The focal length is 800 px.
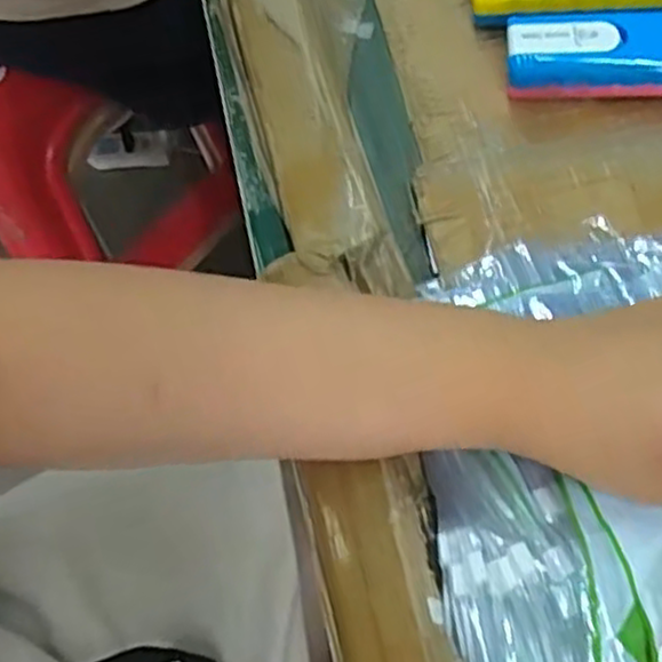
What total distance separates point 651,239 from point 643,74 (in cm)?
9.2

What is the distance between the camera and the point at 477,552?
0.300 meters

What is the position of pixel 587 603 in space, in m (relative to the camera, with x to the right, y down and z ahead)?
(0.091, 0.094, 0.288)

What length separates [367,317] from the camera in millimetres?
316

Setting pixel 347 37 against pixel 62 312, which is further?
pixel 347 37

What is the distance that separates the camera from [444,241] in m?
0.386

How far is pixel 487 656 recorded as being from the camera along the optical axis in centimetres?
29.6

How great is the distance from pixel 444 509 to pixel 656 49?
254 mm

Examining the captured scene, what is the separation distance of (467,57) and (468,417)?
23.2 cm

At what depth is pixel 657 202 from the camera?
1.274 feet

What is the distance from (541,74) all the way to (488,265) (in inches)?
4.63

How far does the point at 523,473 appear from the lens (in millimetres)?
316

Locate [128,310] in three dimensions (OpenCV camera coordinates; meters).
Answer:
(-0.074, -0.010, 0.319)

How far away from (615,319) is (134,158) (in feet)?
3.996

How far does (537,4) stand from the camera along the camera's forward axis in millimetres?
416

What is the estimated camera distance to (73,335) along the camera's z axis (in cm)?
31.6

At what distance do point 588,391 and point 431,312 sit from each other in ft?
0.220

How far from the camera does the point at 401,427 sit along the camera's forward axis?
0.311m

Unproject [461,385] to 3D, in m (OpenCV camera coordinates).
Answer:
(0.050, 0.020, 0.304)
